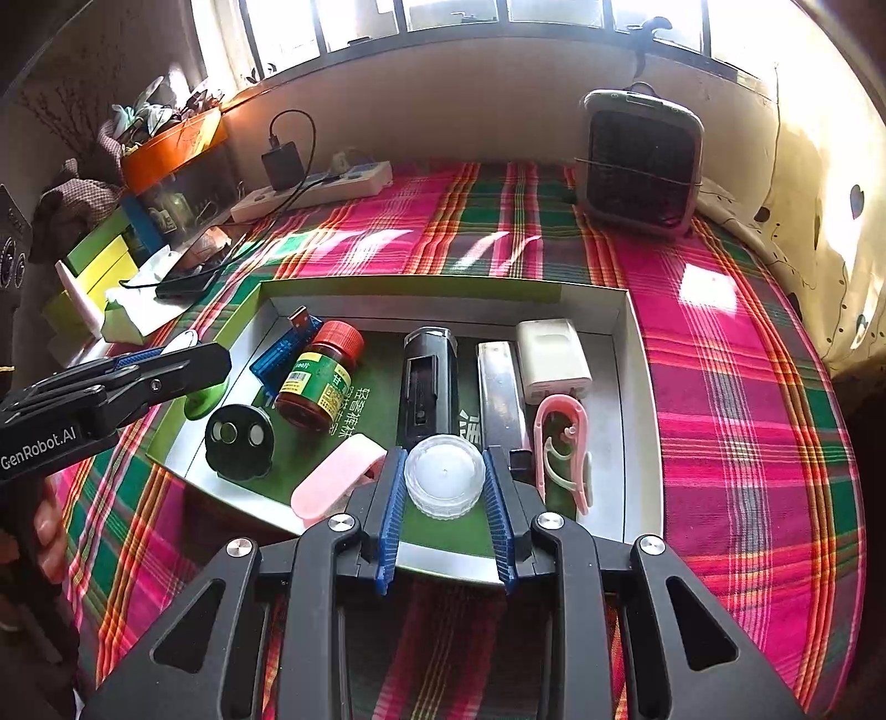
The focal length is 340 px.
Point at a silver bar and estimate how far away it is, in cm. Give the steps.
Position in the image: (498, 387)
Endpoints: (480, 398), (519, 394)
Span in pixels = √((519 - 480)² + (398 - 394)²) = 39 px
Physical span ≈ 1.9 cm
Depth = focal length × physical span / span in pixels = 340 × 1.9 / 39 = 16.6 cm
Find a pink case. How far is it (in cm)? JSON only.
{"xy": [331, 479], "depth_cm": 12.8}
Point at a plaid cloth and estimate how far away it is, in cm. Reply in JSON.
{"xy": [720, 387], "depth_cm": 15.4}
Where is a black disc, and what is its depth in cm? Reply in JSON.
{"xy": [238, 440], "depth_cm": 15.2}
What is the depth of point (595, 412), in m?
0.158
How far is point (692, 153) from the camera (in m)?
0.178
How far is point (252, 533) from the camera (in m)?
0.140
